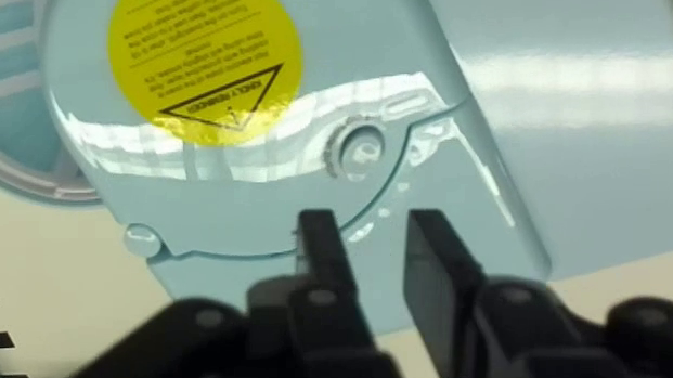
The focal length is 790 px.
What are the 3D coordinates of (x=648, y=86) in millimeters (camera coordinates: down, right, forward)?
(-31, 90, 248)

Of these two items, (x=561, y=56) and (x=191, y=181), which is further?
(x=191, y=181)

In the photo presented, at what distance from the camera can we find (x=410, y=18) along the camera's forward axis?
237mm

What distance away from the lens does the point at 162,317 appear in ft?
0.393

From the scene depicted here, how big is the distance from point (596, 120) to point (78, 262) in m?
0.435

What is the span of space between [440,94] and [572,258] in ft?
0.263

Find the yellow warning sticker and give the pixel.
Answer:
(206, 54)

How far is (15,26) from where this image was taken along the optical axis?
0.303 m

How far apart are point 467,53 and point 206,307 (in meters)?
0.150

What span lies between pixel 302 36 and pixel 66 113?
0.090 meters

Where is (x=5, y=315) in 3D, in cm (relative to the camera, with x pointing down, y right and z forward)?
(10.5, -27.2, 62.7)

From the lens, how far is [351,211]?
0.277 metres

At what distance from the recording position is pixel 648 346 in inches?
4.88

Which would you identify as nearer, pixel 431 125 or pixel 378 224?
pixel 431 125

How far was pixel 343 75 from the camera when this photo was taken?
248 millimetres

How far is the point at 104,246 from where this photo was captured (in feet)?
1.877

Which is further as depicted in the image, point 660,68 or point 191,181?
point 191,181

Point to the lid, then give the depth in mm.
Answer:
[341,25], 239 mm

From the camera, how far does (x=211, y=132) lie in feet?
0.865
